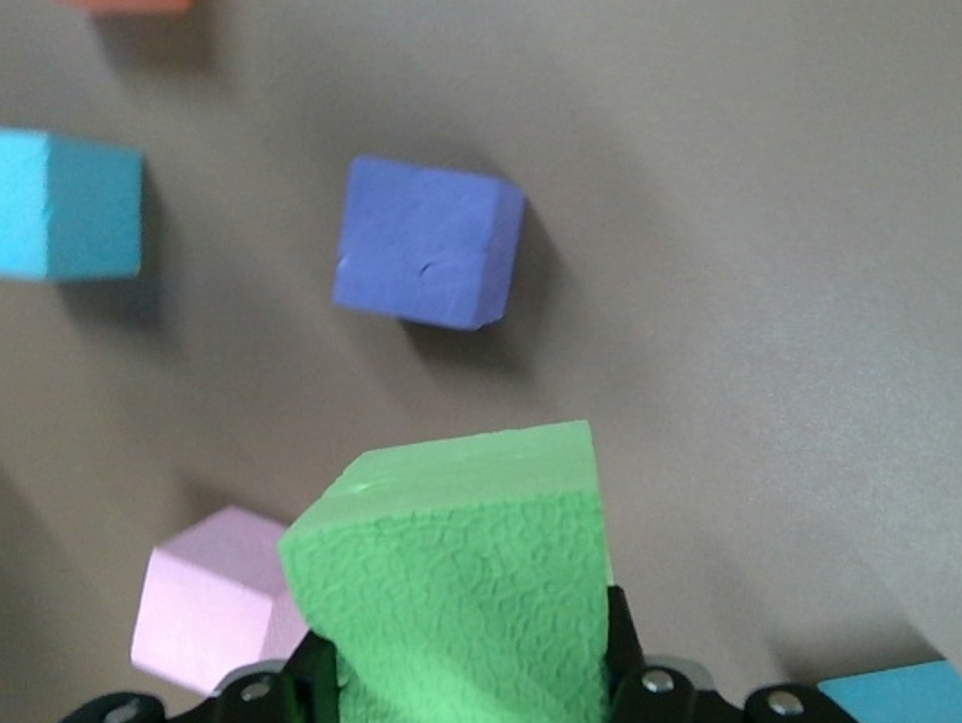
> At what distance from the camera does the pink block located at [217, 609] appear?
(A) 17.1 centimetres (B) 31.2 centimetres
B
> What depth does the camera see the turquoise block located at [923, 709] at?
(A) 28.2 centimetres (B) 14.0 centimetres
A
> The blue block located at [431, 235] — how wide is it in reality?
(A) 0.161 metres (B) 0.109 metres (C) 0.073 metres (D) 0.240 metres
C
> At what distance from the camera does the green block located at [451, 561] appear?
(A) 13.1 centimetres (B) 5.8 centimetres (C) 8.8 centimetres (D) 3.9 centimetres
A
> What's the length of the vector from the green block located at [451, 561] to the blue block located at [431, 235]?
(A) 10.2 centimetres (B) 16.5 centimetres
B
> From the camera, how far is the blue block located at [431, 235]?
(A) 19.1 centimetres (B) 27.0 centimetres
B
